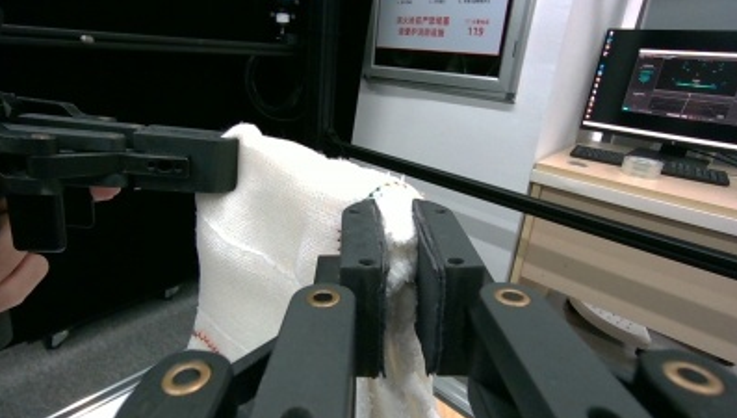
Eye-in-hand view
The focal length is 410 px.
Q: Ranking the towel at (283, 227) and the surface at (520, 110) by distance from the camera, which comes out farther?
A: The surface at (520, 110) sits farther back.
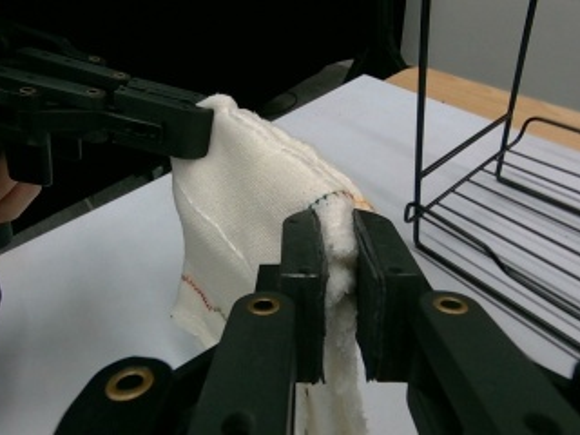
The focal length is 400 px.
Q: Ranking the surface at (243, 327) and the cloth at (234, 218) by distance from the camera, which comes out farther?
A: The cloth at (234, 218) sits farther back.
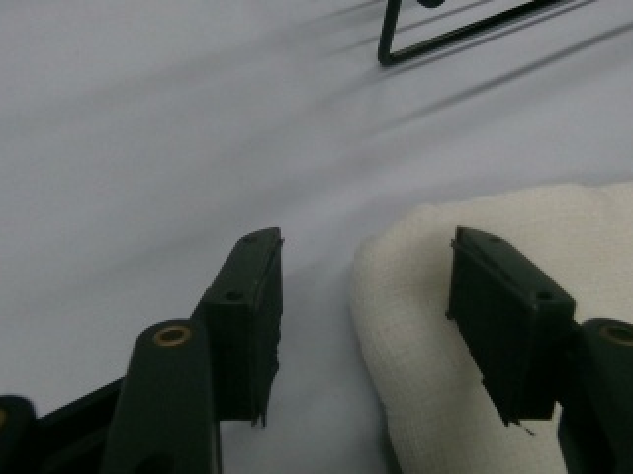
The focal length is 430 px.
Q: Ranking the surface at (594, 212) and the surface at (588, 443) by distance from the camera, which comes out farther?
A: The surface at (594, 212) sits farther back.
